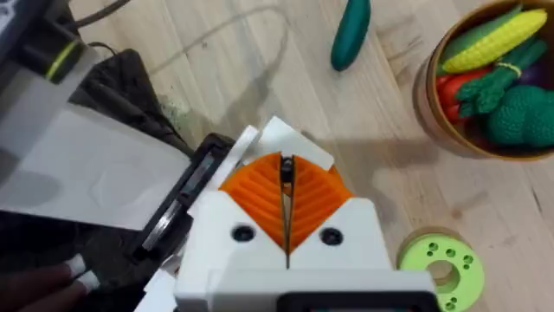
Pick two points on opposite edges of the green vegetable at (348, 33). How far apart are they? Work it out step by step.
Actual span ≈ 3.1 cm
Edge pixels: (338, 30), (364, 39)
Span in pixels = √((364 − 338)² + (39 − 30)²) = 28 px
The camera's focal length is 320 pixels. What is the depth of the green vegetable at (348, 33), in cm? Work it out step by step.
Depth = focal length × actual span ÷ span in pixels = 320 × 3.1 ÷ 28 = 35.4 cm
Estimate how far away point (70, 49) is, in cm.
12.1
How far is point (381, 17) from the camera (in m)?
0.376
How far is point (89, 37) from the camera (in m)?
0.433
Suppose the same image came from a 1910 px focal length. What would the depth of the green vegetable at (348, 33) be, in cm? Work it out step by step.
Depth = focal length × actual span ÷ span in pixels = 1910 × 3.1 ÷ 28 = 211.5 cm
